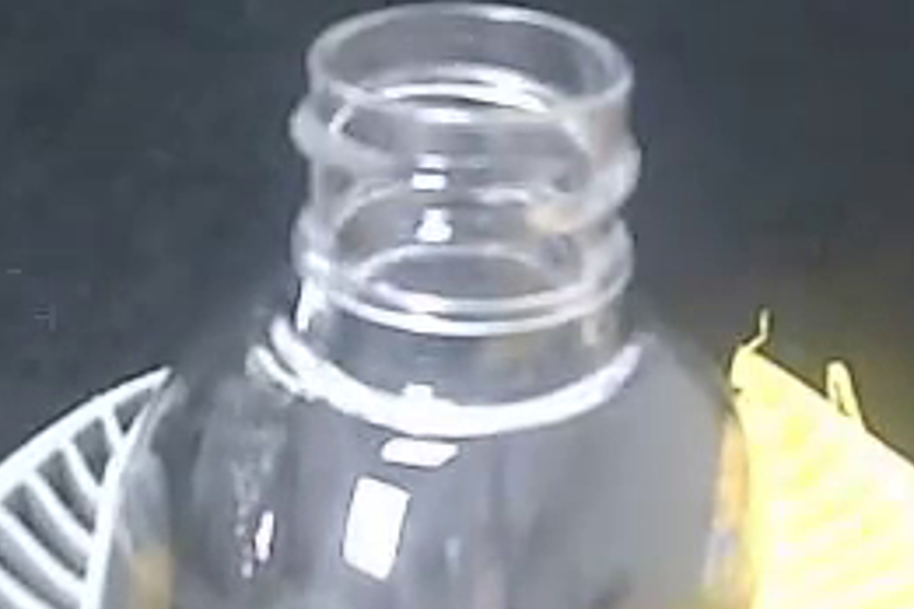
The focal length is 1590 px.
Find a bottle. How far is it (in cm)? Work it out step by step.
Position in the image: (435, 491)
Endpoints: (121, 528), (741, 542)
Size in pixels = √((741 − 121)² + (542 − 528)²) = 620 px
Physical size ≈ 4.2 cm
Distance = focal length × physical size ÷ size in pixels = 1590 × 4.2 ÷ 620 = 10.8 cm
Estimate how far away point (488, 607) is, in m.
0.10
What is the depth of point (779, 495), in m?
0.12
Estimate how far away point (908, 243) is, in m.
0.24
